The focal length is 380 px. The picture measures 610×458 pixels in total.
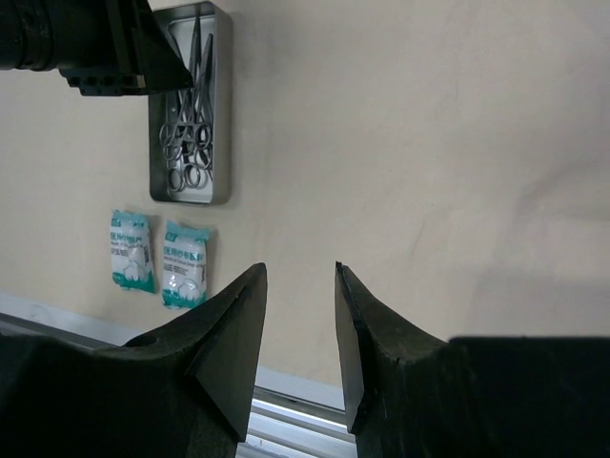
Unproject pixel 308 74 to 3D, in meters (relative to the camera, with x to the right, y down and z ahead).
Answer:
(-0.004, -0.146, 0.359)

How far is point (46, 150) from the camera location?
20.06 inches

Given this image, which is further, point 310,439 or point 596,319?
point 310,439

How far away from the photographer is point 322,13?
1.139 ft

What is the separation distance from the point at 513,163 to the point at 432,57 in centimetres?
11.2

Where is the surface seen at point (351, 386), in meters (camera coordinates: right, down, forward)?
(0.010, 0.040, 0.094)

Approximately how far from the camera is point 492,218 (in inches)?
12.32

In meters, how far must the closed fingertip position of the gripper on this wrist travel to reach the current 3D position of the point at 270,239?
0.248

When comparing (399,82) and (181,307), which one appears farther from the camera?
(181,307)

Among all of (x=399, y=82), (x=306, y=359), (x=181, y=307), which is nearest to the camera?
(x=399, y=82)

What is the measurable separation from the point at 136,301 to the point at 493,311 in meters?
0.413

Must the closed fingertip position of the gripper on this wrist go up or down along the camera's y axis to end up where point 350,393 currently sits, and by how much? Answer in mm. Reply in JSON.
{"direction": "down", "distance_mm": 25}

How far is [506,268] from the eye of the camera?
0.313 m

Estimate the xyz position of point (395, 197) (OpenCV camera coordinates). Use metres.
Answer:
(0.075, -0.027, 0.341)

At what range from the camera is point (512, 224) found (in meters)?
0.307

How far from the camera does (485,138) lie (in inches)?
12.13

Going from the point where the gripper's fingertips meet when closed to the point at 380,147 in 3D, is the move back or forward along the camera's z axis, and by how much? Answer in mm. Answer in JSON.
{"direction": "forward", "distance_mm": 192}

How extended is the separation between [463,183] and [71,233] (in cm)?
49.9

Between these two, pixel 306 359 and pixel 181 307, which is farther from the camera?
pixel 181 307

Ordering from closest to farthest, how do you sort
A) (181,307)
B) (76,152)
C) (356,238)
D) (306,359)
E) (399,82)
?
1. (399,82)
2. (356,238)
3. (306,359)
4. (181,307)
5. (76,152)

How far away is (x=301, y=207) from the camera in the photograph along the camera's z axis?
0.376 metres

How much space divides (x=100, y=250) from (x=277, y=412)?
308mm

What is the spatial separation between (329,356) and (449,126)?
9.80 inches

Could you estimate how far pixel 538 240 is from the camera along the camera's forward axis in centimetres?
30.1

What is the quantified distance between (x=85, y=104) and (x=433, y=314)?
0.482 metres

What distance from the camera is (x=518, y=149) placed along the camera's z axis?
300 mm

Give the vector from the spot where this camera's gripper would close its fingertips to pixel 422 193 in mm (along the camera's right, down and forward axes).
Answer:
(103, -49, 182)
